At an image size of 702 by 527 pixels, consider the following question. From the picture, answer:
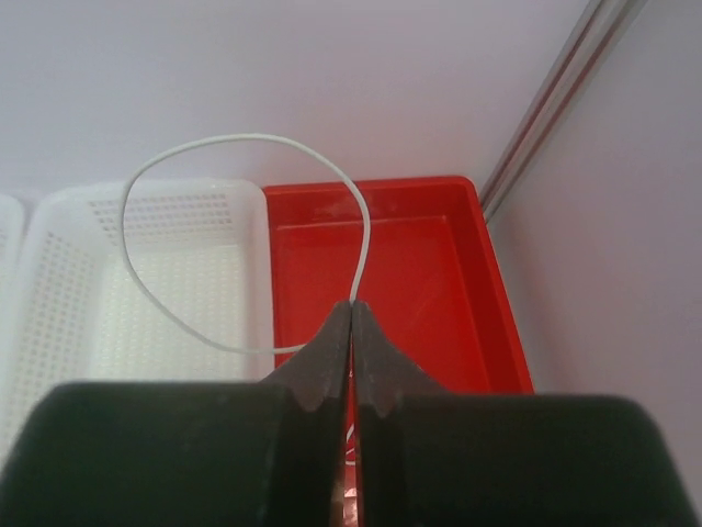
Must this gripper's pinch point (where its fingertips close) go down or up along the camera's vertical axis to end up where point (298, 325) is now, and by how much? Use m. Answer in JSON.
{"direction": "down", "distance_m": 0.056}

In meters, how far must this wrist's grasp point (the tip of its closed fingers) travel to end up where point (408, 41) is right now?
0.348

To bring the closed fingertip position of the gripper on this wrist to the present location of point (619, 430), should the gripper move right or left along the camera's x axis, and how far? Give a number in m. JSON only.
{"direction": "right", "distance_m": 0.022}

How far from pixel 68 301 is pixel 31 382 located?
0.349 ft

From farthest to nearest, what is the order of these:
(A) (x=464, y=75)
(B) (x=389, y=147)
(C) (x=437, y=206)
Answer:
(C) (x=437, y=206)
(B) (x=389, y=147)
(A) (x=464, y=75)

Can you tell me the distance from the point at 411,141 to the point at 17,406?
1.688 feet

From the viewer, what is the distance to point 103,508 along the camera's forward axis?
0.029 metres

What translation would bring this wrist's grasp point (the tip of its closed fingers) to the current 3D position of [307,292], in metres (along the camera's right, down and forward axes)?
(-0.059, 0.014, 0.429)

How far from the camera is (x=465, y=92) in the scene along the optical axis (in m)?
0.470

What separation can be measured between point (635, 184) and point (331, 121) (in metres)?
0.309

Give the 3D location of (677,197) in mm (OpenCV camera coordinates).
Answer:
(265, -59, 346)

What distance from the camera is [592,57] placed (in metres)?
0.418

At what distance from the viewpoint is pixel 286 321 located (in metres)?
0.560

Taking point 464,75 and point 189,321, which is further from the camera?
point 189,321

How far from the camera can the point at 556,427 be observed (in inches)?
1.27

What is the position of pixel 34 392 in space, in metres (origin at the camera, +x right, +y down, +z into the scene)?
(-0.334, 0.129, 0.445)

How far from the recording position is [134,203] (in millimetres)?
532

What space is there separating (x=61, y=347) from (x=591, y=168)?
2.030 ft

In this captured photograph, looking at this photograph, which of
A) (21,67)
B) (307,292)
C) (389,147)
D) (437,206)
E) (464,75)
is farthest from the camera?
(437,206)

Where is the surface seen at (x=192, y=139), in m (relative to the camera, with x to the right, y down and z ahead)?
(-0.178, -0.143, 0.473)

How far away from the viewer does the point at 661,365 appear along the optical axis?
37.2 cm

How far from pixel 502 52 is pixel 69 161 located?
480 millimetres

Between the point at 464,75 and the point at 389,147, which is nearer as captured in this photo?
the point at 464,75

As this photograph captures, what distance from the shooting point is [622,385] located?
419 mm

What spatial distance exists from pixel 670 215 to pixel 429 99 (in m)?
0.258

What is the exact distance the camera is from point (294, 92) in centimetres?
43.6
